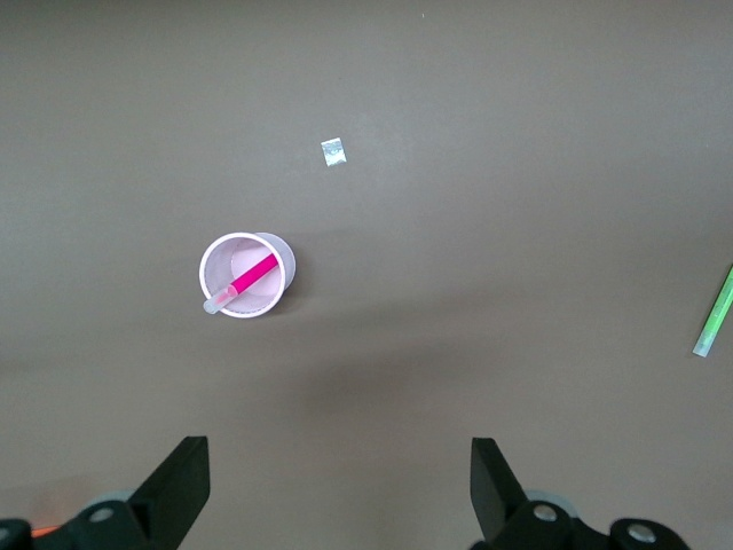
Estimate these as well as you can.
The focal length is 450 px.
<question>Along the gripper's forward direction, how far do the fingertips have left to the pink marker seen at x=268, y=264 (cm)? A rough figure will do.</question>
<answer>Roughly 34 centimeters.</answer>
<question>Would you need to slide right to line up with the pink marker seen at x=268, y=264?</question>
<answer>No</answer>
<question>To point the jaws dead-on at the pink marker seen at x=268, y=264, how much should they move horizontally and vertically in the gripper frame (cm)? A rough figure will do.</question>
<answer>It's 10 centimeters to the left and 5 centimeters up in the gripper's frame.</answer>
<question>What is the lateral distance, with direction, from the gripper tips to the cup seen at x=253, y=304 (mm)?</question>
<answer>Just about 123 millimeters to the left.</answer>
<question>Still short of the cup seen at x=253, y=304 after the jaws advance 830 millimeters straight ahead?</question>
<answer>No</answer>
